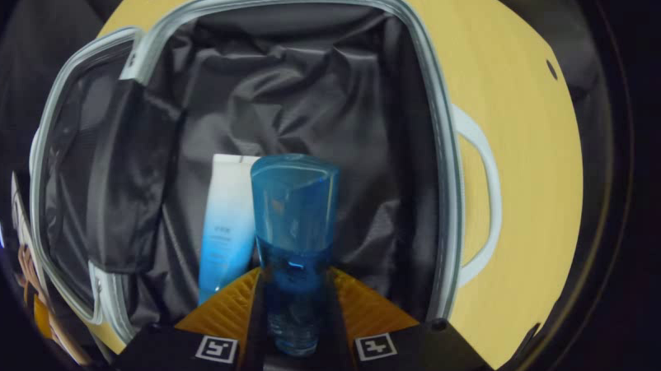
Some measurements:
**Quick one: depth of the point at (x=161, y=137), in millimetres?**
177 mm

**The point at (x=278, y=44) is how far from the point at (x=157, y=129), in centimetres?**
14.0 cm

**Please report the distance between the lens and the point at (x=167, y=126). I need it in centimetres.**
18.1 cm

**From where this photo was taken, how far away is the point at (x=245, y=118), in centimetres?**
20.2 cm

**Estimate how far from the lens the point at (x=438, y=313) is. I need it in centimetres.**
13.5 cm

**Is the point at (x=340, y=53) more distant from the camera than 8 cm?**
yes

